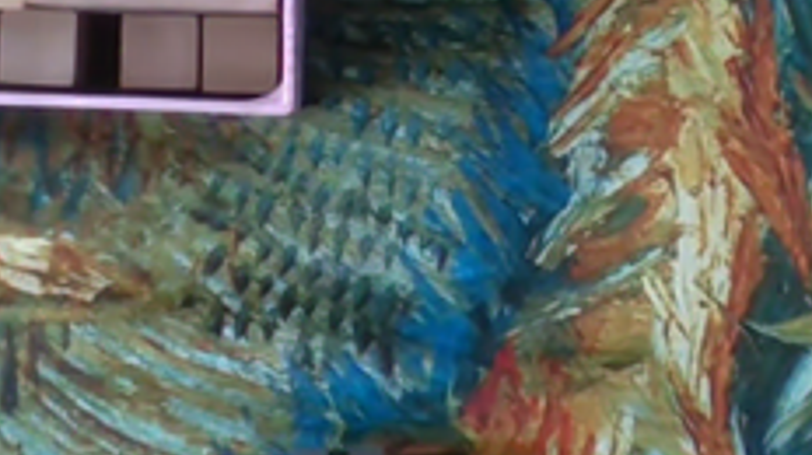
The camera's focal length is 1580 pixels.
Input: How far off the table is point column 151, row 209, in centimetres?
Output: It's 0.0 centimeters up.
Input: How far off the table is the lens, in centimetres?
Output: It's 41.7 centimeters up.
